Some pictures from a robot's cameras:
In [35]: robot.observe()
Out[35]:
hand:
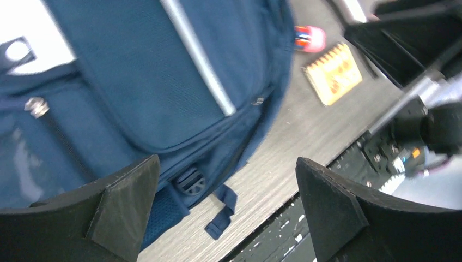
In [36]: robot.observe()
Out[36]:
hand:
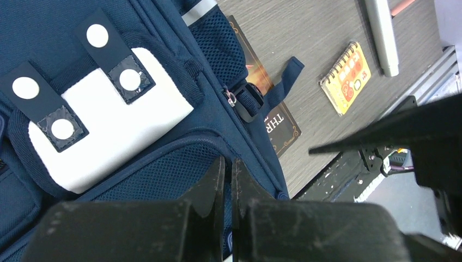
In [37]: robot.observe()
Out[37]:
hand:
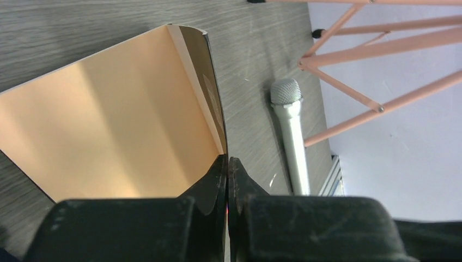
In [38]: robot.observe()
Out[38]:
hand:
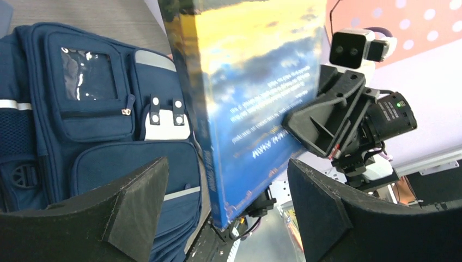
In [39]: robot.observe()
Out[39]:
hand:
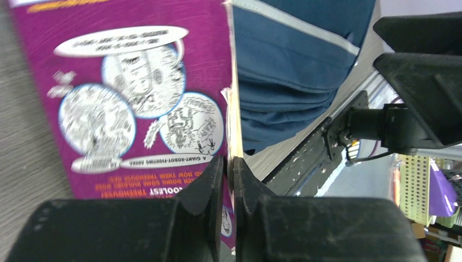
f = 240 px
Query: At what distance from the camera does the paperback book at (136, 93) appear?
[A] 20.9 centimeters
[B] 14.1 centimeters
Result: [B] 14.1 centimeters
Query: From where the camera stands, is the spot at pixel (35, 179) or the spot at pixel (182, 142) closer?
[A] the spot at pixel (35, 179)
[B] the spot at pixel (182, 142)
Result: [B] the spot at pixel (182, 142)
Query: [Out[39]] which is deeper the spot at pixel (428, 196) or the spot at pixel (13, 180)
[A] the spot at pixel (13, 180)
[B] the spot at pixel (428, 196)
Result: [B] the spot at pixel (428, 196)
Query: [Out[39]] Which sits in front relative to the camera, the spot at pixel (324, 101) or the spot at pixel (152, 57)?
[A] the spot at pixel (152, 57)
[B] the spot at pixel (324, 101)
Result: [A] the spot at pixel (152, 57)
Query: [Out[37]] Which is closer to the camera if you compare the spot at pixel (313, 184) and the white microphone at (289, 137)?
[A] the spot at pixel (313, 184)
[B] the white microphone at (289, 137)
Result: [B] the white microphone at (289, 137)
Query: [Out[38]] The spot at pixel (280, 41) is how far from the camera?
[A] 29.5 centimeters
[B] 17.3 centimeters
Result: [B] 17.3 centimeters
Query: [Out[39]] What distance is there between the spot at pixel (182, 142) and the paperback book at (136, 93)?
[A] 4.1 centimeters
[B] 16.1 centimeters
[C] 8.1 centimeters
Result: [A] 4.1 centimeters
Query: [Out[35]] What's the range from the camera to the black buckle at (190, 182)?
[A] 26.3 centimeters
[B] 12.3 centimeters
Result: [A] 26.3 centimeters
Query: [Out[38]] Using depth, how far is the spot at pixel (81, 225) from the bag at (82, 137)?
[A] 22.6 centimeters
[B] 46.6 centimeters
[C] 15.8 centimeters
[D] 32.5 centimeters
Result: [D] 32.5 centimeters
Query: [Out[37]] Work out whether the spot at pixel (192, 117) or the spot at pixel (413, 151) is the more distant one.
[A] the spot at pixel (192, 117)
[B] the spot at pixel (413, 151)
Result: [B] the spot at pixel (413, 151)
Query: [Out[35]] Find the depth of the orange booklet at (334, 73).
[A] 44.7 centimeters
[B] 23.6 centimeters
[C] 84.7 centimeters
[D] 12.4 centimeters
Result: [A] 44.7 centimeters
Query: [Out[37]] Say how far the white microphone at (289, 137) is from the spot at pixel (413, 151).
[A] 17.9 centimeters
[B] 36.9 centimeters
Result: [B] 36.9 centimeters
